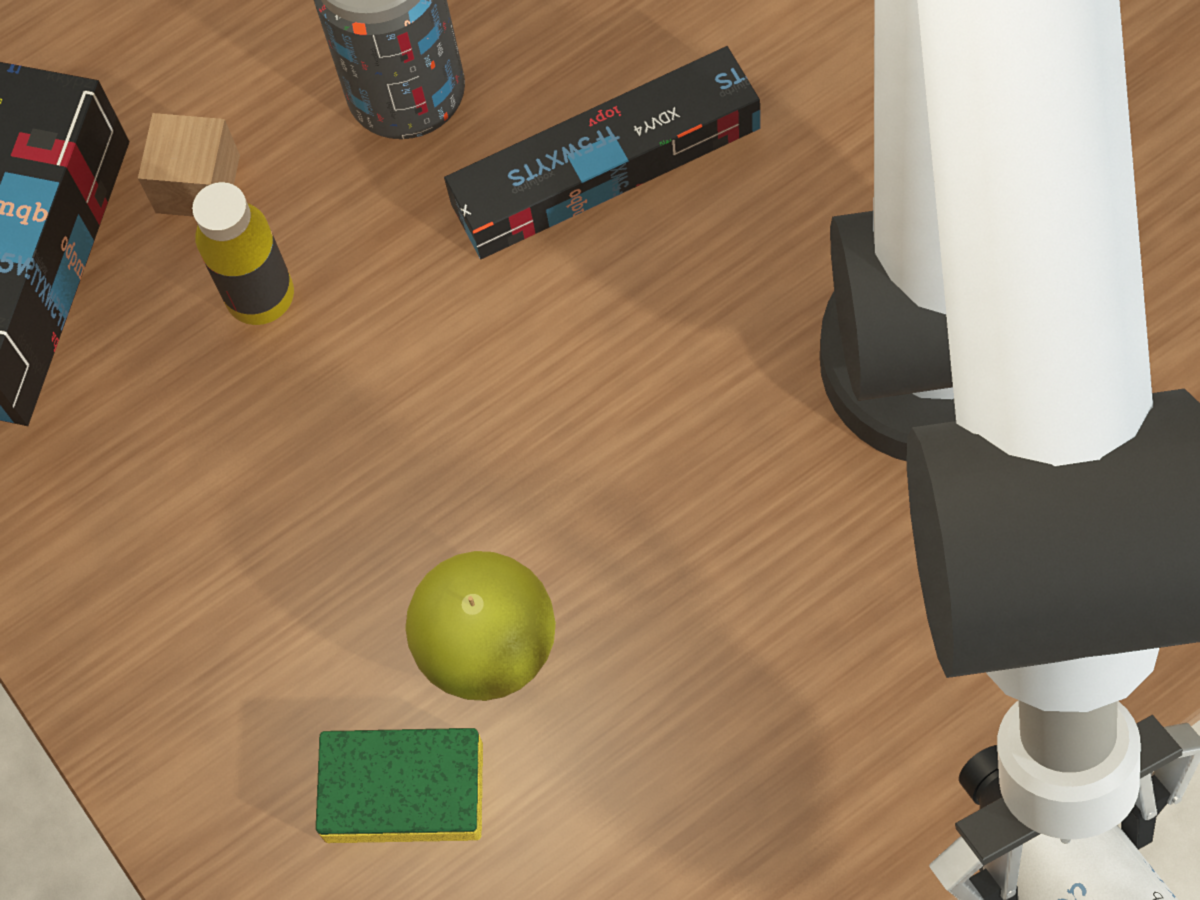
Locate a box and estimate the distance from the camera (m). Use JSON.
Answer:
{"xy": [604, 152], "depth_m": 1.422}

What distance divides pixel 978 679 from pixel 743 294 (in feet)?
0.884

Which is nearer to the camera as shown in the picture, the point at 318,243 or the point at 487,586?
the point at 487,586

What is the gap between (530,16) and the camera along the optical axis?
4.931ft

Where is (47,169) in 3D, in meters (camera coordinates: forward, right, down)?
(1.398, -0.322, -0.163)

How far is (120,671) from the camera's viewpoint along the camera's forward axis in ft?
4.460

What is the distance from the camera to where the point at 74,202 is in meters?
1.420

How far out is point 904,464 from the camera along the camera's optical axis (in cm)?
137.4

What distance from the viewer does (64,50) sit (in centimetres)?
151.7

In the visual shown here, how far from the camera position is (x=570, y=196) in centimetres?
142.4

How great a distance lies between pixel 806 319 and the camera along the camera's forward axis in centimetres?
141.2

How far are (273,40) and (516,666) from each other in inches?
18.26

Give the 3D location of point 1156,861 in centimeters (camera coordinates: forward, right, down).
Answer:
(197.3, 45.8, 33.8)

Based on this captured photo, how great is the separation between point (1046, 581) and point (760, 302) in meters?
0.529

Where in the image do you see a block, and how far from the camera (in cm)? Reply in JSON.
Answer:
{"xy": [185, 160], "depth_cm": 143.0}

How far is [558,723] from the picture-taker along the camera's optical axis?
133.1 centimetres

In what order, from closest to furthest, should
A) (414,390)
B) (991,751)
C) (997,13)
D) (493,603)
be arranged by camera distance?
(997,13)
(991,751)
(493,603)
(414,390)

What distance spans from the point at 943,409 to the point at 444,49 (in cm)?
36.1

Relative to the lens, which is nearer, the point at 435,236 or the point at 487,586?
the point at 487,586
